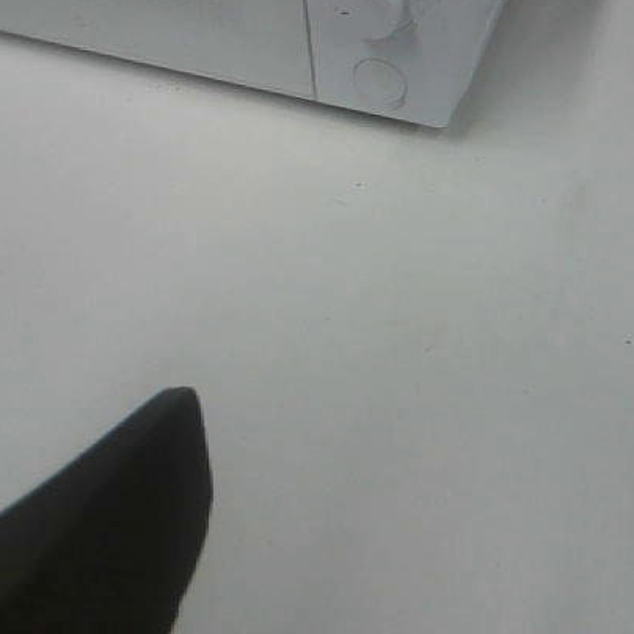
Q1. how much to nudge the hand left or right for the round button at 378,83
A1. 0.020m left.

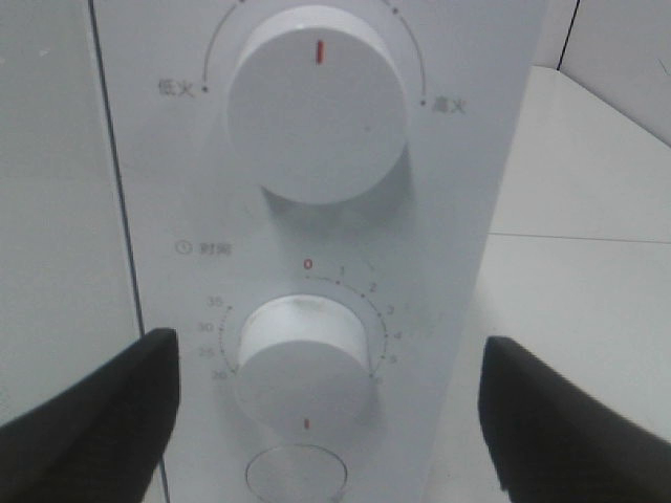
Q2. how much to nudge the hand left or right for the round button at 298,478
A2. 0.012m left.

